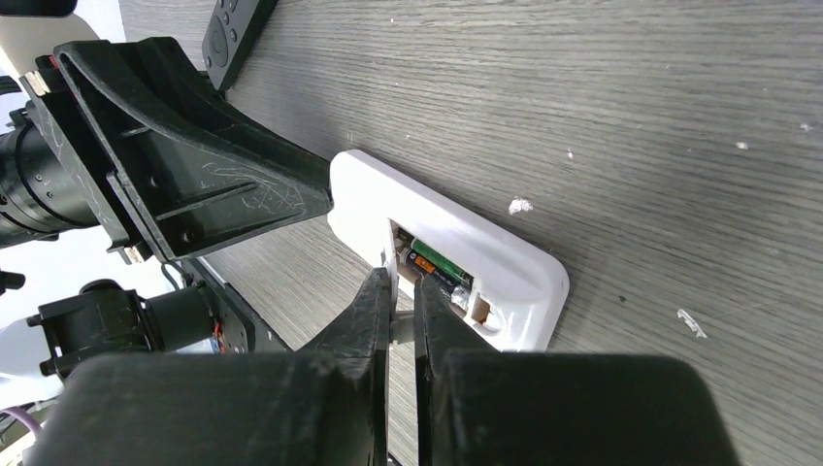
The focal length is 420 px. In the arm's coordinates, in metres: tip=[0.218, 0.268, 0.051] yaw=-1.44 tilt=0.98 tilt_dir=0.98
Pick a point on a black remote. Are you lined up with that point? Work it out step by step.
Black remote: at (236, 29)
Spot straight below the gripper: (447, 267)
Error right in the picture ≈ -0.184 m
Error up in the picture ≈ 0.106 m
Picture right, in the arm's axes = (cos(yaw), sin(yaw)) = (cos(-1.44), sin(-1.44)) = (0.130, -0.991)
Picture up, in the arm's axes = (-sin(yaw), cos(yaw)) = (0.991, 0.130)
Move = error right × picture right + error up × picture up = -0.184 × (0.130, -0.991) + 0.106 × (0.991, 0.130) = (0.081, 0.196) m
New position = tip + move = (0.218, 0.268) + (0.081, 0.196) = (0.299, 0.464) m
Length of the move = √(0.081² + 0.196²) = 0.212 m
Lined up (within 0.02 m)? 0.212 ≥ 0.02, so no
